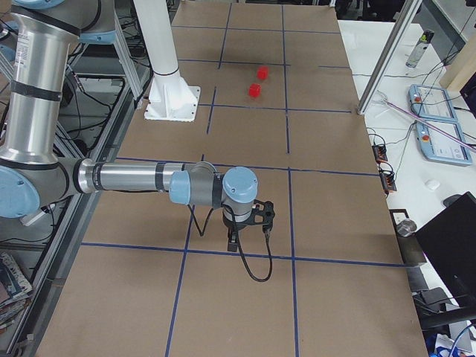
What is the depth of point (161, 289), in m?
0.948
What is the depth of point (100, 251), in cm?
102.4
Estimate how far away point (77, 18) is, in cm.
55.3
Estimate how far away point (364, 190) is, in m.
1.176
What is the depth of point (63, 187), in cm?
67.8
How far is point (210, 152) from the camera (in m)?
1.297
